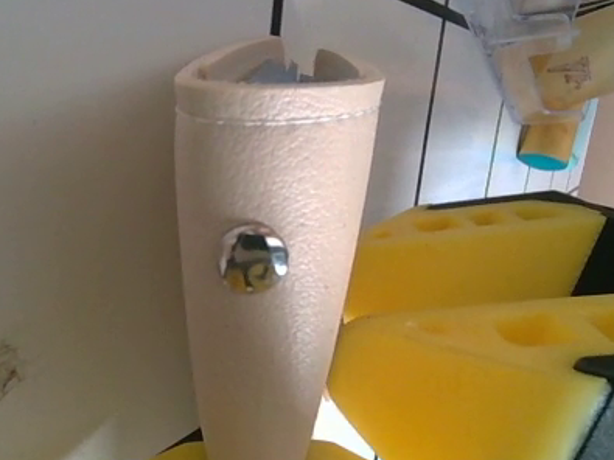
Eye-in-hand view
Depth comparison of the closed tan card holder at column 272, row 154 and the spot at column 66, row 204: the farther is the spot at column 66, row 204.
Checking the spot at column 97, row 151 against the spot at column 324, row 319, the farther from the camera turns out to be the spot at column 97, row 151.
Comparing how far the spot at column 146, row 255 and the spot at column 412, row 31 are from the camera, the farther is the spot at column 412, row 31.
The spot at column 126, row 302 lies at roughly 3.9 inches from the camera.
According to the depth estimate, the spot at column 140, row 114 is 3.7 inches from the camera.
